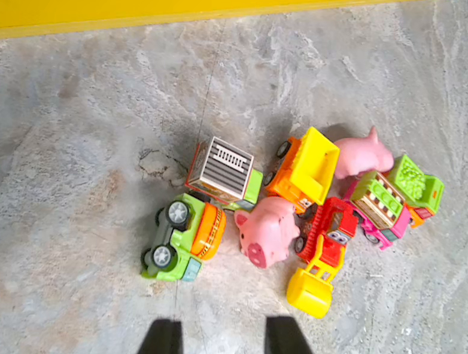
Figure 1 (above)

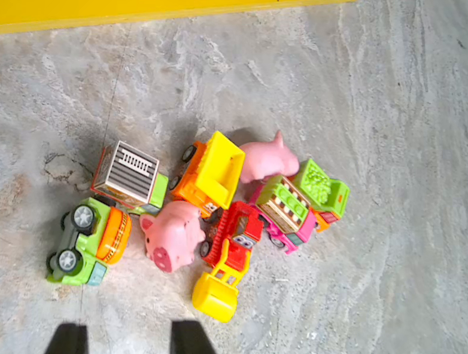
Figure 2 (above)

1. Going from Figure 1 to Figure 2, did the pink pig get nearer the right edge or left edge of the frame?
Left edge.
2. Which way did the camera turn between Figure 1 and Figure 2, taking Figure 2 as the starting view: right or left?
Left.
